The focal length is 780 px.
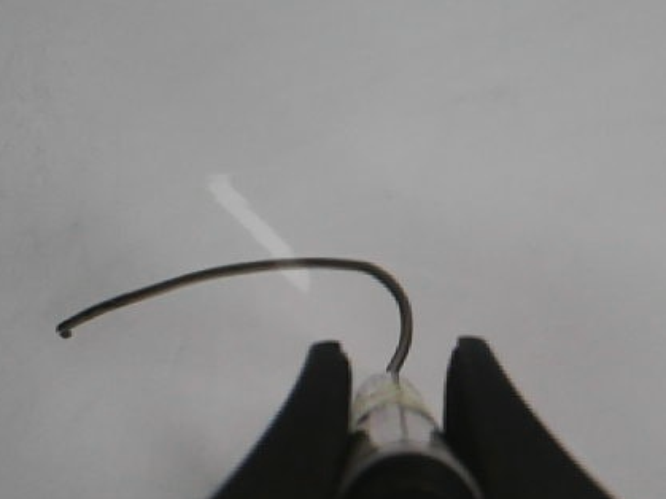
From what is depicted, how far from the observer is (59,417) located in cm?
22.8

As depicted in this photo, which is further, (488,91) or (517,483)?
(488,91)

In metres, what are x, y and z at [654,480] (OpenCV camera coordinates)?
(0.077, 0.056, 0.187)

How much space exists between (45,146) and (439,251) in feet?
0.43

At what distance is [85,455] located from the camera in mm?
223

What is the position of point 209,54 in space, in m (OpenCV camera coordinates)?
(-0.038, -0.060, 0.242)

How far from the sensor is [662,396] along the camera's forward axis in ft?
0.62

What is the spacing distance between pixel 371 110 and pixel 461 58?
0.100 feet

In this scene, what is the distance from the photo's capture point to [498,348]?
0.666ft

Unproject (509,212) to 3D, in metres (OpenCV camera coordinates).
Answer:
(0.048, -0.010, 0.209)

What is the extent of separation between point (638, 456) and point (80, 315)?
6.16 inches

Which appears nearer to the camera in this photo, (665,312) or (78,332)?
(665,312)

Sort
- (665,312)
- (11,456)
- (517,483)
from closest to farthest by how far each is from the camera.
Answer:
(517,483) → (665,312) → (11,456)

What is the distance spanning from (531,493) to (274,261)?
150 millimetres

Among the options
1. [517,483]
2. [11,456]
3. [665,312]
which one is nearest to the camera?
[517,483]

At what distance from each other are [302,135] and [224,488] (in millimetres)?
154

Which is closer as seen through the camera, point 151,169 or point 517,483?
point 517,483

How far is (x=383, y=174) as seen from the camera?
0.22m

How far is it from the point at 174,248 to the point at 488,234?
3.56 inches

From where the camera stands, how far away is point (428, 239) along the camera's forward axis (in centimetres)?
21.3

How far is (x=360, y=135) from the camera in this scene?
0.22 metres

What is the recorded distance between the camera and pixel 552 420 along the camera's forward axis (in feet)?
0.64

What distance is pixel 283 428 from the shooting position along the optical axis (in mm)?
92
